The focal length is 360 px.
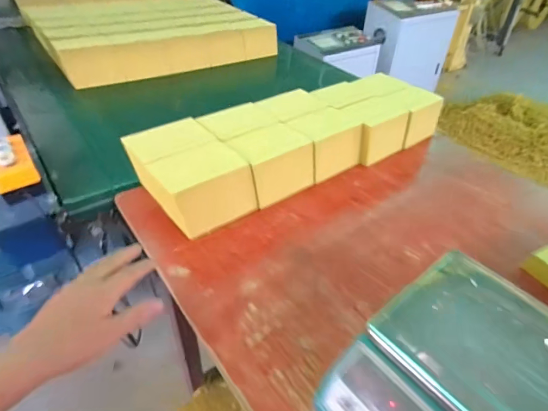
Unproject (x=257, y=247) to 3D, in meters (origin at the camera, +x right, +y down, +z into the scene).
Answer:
(-0.030, 0.080, 0.686)

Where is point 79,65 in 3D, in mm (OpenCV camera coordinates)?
(-621, -449, 1191)

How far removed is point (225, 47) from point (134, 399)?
1327 millimetres

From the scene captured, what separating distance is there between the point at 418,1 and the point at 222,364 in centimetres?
261.7

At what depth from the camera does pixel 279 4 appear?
2182 mm

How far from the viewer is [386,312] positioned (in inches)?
18.54

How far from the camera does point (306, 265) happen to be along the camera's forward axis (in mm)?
662

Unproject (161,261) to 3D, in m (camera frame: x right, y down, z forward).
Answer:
(-0.197, 0.100, 0.649)

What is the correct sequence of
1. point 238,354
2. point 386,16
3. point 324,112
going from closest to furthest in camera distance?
point 238,354 < point 324,112 < point 386,16

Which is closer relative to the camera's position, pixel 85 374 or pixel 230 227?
pixel 230 227

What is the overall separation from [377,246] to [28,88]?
1219 mm

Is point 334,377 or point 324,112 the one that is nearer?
point 334,377

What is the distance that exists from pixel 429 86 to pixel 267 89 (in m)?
1.544

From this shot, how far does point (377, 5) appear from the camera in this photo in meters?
2.243

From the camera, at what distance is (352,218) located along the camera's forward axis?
0.757 metres

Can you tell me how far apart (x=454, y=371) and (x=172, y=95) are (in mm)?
1304

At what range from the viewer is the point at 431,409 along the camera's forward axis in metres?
0.388

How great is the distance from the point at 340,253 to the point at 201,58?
1024 millimetres

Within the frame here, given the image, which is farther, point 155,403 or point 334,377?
point 155,403

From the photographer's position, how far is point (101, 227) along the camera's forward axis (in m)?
1.134

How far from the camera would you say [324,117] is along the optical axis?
0.845 m

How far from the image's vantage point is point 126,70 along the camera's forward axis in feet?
4.168

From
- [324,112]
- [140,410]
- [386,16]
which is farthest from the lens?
[386,16]
